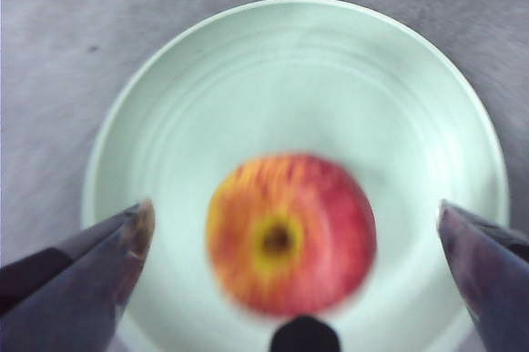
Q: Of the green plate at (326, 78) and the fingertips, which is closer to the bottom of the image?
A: The fingertips are closer to the bottom edge than the green plate at (326, 78).
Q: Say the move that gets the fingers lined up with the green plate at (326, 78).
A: Correction is 1.6 cm right and 1.8 cm up.
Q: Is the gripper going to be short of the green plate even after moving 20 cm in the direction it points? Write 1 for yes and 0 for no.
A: 0
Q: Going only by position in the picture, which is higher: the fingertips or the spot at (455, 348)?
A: The fingertips are higher in the picture.
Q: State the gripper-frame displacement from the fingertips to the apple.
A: To get to the apple: 0.2 cm left, 1.6 cm down and 0.9 cm forward.
